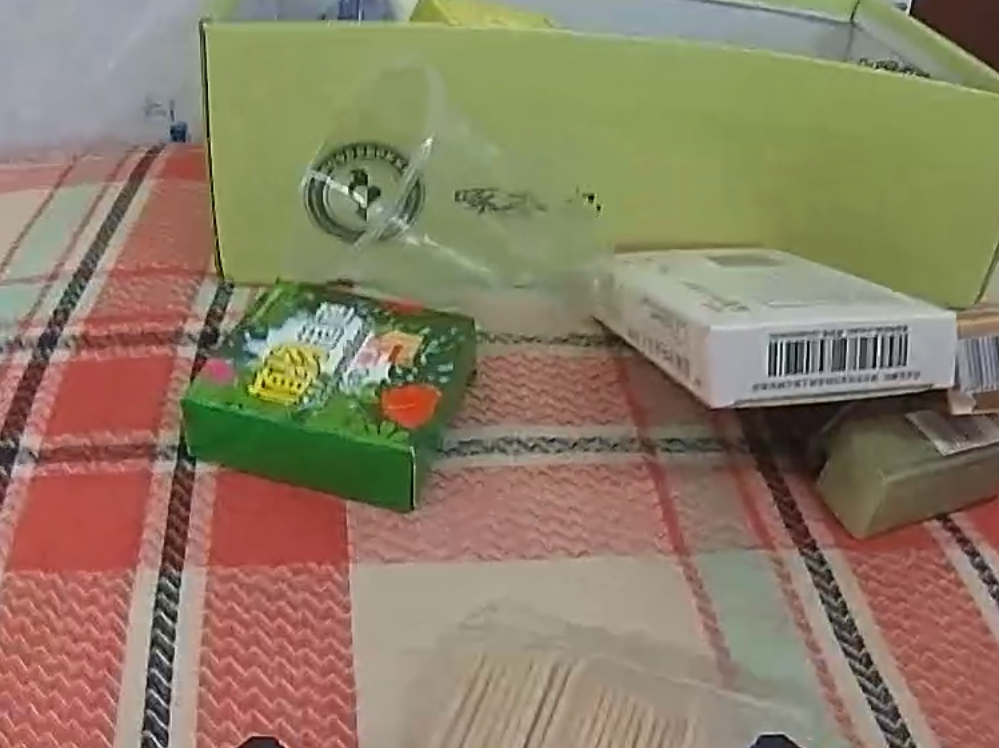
Ignore everything else; how wide is the flowered green box located at 331,395? I need it in millimeters. -> Approximately 63 mm
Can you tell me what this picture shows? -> Several boxes and some clear plastic packaging, including a bag of thin wooden sticks, sit on a red checked cloth.
Find the depth of the open lime-green box located at 624,142. I need it in millimeters. -> Approximately 280 mm
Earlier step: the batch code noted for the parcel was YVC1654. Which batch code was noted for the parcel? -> YVC1654
Any idea how far the open lime-green box located at 624,142 is from the olive box located at 918,462? I need it in millimeters. -> Approximately 127 mm
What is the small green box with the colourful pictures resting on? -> It is resting on the checked cloth.
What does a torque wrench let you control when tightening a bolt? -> How much twisting force is applied
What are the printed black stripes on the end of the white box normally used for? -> Scanning to identify a product
